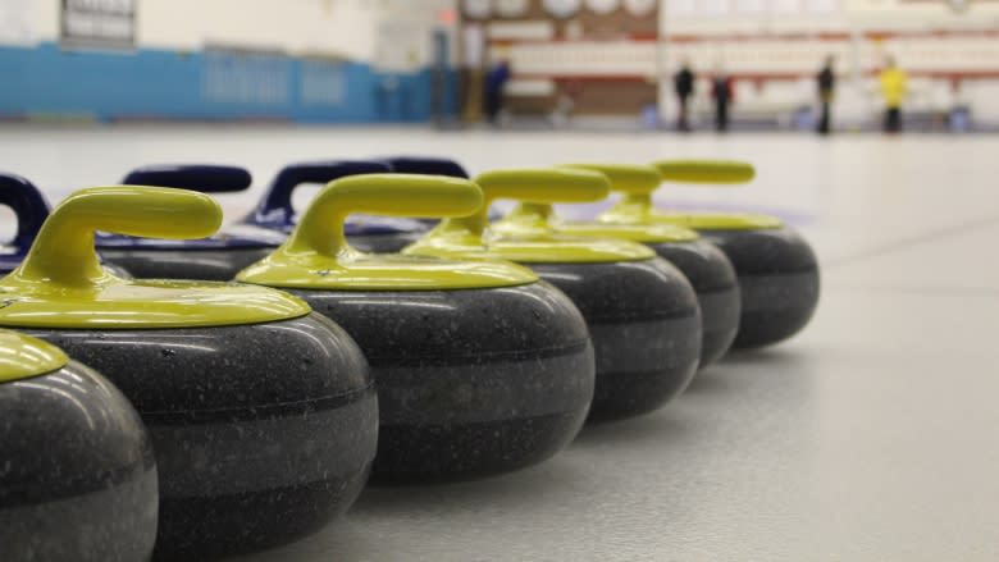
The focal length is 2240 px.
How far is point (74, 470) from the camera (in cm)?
124.0
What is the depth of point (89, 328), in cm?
139.8
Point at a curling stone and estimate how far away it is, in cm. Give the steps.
Pixel: (442, 336)
Edges: (314, 200), (555, 451)
Apparent span = sqrt((555 - 314)^2 + (451 - 200)^2) = 348 px
Physical span ≈ 25.0 cm
Depth = focal length * physical span / apparent span = 2240 * 25.0 / 348 = 160.9 cm
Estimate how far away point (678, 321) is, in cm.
185.8
